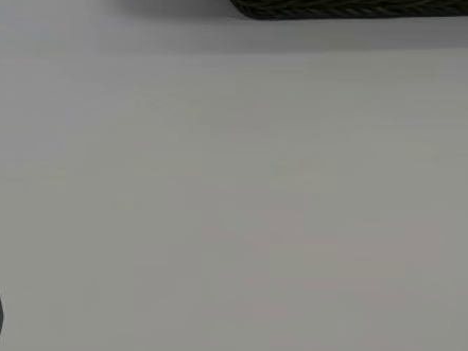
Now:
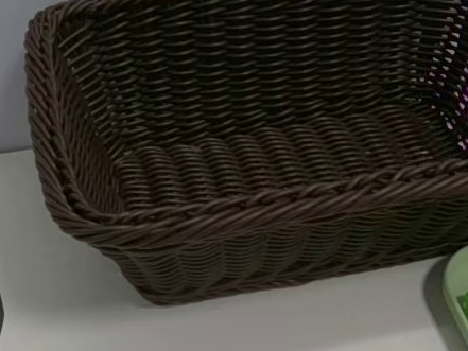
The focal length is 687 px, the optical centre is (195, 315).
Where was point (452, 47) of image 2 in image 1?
out of view
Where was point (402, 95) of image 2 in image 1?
out of view
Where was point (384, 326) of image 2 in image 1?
[461, 42]
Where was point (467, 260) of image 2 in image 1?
out of view
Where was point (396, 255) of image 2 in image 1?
out of view
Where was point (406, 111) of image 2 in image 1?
out of view
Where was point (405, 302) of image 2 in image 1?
out of view
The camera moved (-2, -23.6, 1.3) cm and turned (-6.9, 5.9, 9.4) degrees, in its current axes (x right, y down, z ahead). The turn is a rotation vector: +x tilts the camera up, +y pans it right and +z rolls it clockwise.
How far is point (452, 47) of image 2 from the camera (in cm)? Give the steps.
In image 1: out of view, so can't triangulate
Estimated depth ≈ 45.4 cm
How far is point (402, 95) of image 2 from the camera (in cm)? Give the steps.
In image 1: out of view, so can't triangulate
Estimated depth ≈ 48.2 cm
